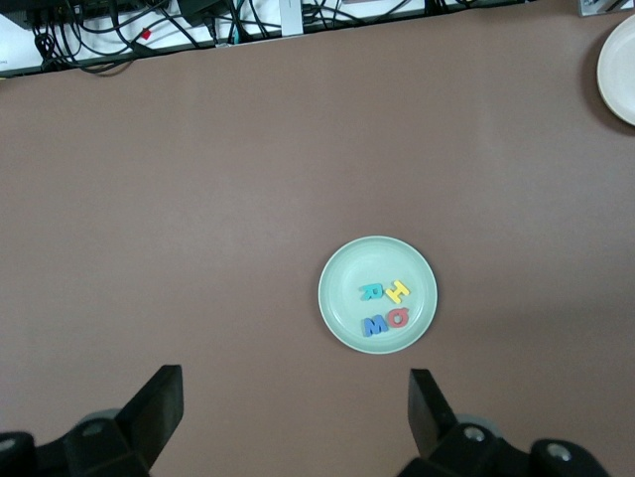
From the viewpoint of this photo, the surface at (x=428, y=115) is 0.671 meters away.
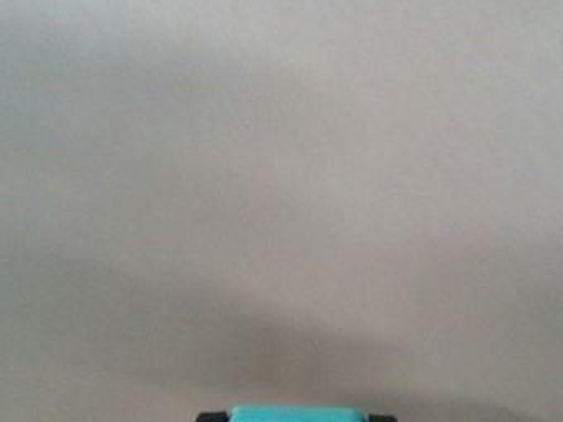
From the viewpoint of this photo, the surface at (x=70, y=43) is 0.206 meters away.
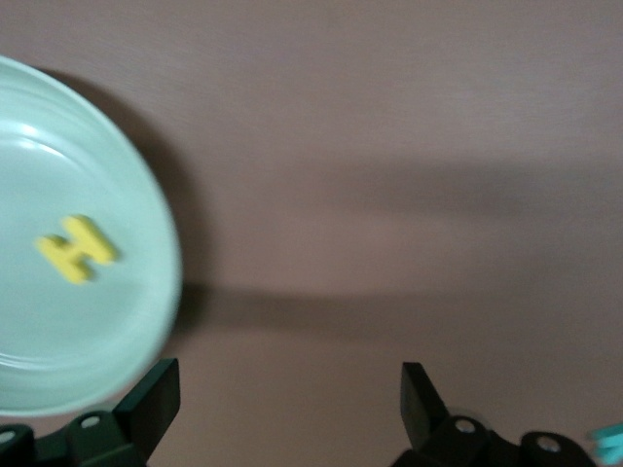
From the viewpoint of this photo, the surface at (x=82, y=119) is 0.192 meters away.
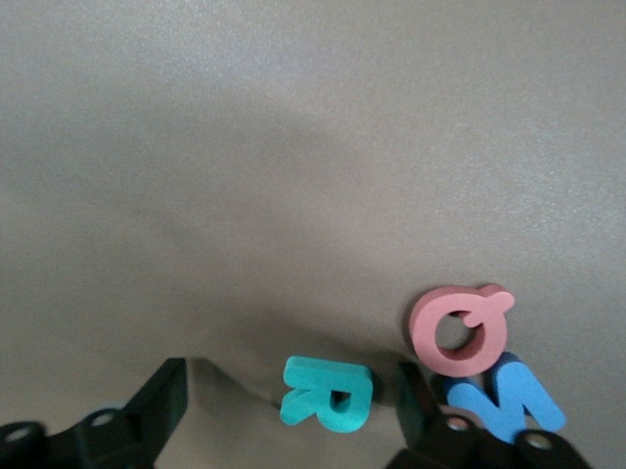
From the viewpoint of this photo, the surface at (x=512, y=283) is 0.135 meters away.
